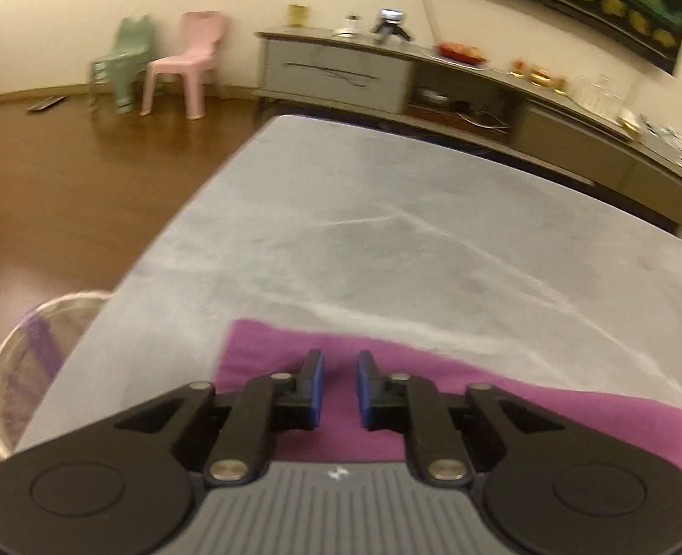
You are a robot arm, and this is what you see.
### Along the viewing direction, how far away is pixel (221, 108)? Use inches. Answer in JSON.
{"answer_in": 62.5}

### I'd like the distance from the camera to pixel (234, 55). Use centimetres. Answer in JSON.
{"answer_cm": 162.7}

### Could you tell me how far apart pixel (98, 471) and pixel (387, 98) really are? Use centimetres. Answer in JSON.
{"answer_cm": 150.0}

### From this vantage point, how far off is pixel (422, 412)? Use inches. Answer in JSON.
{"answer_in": 3.1}

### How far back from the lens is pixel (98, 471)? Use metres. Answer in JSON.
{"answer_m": 0.051}

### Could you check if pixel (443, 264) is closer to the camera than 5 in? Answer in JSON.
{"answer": false}

